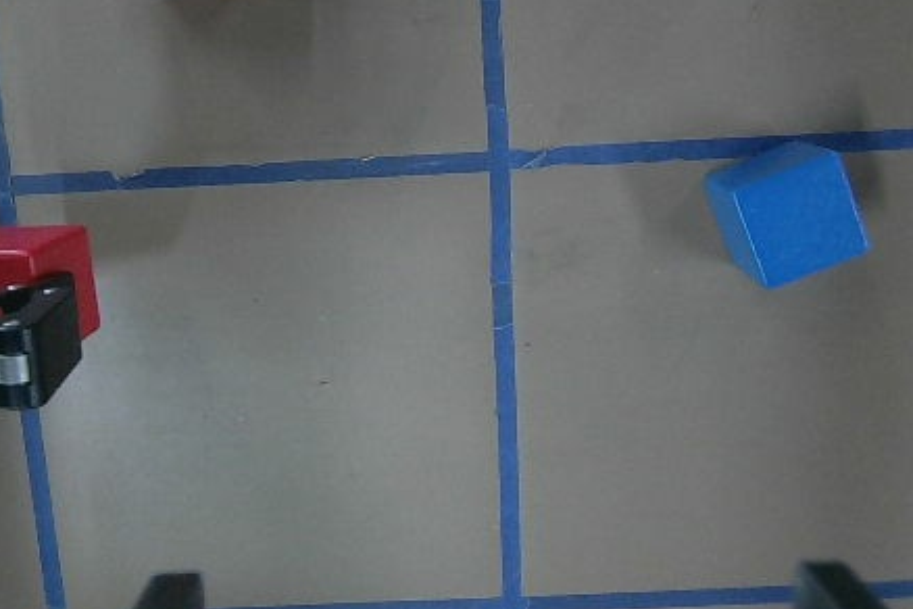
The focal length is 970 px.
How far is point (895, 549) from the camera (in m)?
0.507
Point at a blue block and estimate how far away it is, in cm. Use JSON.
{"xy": [784, 207], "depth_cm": 42.2}
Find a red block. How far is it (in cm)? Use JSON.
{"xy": [11, 255], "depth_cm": 36.4}
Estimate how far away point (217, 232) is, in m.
0.480
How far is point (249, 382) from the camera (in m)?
0.495
